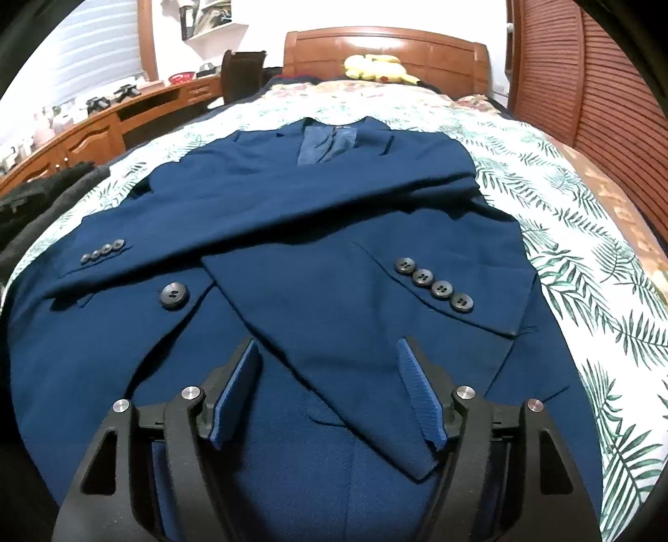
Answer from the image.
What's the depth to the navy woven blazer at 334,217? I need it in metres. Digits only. 0.189
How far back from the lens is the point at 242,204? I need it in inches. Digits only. 8.0
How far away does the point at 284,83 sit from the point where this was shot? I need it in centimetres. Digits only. 131.7
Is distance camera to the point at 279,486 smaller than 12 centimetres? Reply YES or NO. YES
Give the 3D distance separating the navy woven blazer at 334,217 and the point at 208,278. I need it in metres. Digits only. 0.100
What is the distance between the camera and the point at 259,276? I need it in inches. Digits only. 5.7
